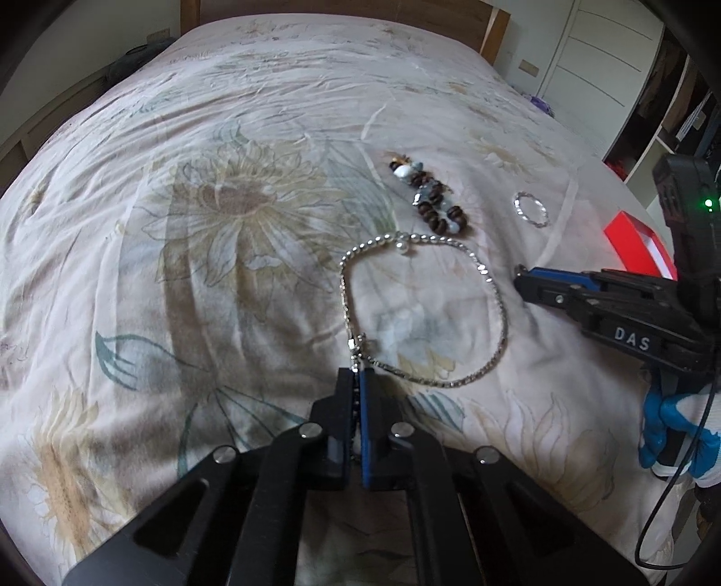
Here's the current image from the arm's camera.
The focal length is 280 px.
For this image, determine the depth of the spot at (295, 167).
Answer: 6.5 inches.
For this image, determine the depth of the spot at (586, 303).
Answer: 4.2 inches.
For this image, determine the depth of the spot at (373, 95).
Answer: 10.2 inches.
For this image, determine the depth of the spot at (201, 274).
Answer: 4.2 inches.
